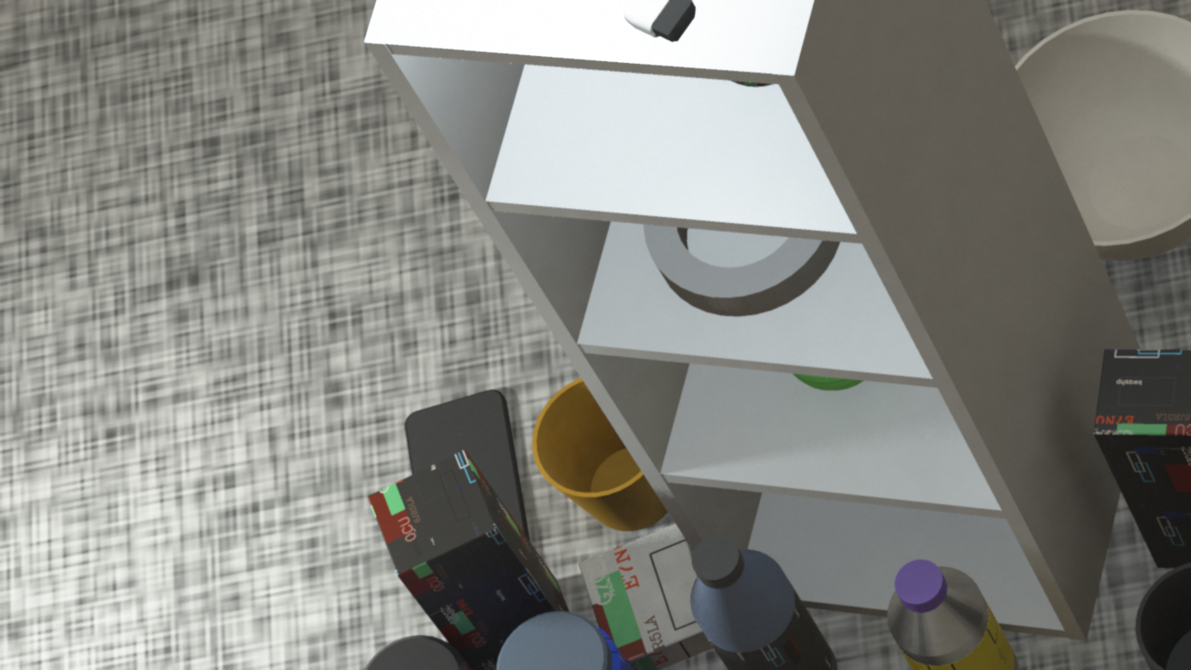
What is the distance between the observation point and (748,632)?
3307mm

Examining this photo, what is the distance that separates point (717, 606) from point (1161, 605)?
274 millimetres

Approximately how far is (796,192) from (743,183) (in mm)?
32

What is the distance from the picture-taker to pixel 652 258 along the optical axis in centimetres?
314.4

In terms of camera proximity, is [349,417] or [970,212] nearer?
[970,212]

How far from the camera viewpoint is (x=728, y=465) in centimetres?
329.7

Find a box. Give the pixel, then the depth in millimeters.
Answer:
[646, 599], 3455 millimeters

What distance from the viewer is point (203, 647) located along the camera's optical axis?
11.706 feet

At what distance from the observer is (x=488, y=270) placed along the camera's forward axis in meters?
3.64

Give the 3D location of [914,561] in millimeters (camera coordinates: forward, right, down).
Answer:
(3280, 194, 138)

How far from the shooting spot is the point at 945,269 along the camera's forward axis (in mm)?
3044

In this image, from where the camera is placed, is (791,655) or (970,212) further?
(791,655)

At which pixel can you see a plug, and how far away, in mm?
(660, 17), 2804 mm

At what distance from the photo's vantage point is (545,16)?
284.2 cm

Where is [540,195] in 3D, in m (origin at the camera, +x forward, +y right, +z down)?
(3.004, -0.031, -0.078)

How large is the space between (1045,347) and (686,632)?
0.34 meters

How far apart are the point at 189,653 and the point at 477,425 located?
244mm

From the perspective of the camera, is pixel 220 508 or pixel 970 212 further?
pixel 220 508

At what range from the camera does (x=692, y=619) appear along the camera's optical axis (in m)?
3.44
